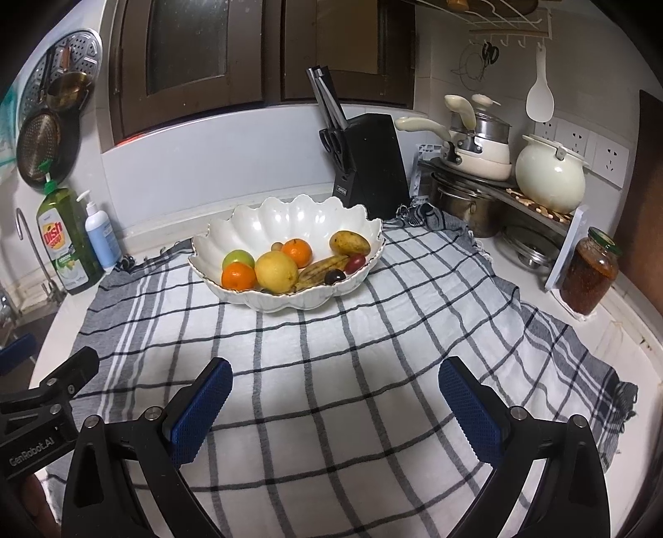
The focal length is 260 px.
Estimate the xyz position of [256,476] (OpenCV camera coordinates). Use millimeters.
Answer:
(-67, 164, 166)

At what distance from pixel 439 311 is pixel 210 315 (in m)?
0.312

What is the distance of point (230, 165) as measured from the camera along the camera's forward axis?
459mm

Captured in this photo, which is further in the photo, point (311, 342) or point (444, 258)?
point (444, 258)

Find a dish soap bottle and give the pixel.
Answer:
(66,240)

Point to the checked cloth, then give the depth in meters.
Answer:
(331, 352), 0.277 meters

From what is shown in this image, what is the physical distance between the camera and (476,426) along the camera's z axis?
2.69 inches

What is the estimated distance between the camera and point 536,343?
0.860 feet

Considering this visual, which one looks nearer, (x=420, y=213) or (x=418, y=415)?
(x=418, y=415)

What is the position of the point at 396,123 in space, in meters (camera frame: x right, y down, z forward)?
(0.108, -0.282, 0.373)

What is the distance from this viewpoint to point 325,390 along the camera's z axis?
0.785 ft

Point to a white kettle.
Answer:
(549, 174)

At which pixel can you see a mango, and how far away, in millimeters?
(349, 243), 352 millimeters

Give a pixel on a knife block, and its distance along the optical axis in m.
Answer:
(371, 159), 0.439 m

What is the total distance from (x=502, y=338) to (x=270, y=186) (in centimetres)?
52.2

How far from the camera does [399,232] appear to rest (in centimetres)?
50.1

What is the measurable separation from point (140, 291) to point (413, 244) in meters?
0.506

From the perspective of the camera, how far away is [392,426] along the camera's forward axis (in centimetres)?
20.7

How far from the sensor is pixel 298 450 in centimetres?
18.8

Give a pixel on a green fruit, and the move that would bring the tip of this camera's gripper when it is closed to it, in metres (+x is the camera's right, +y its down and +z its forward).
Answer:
(238,259), offset (-0.134, -0.071, 0.203)

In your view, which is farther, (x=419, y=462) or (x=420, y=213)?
(x=420, y=213)

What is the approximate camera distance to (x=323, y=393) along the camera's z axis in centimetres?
23.7

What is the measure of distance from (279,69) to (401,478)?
0.712m
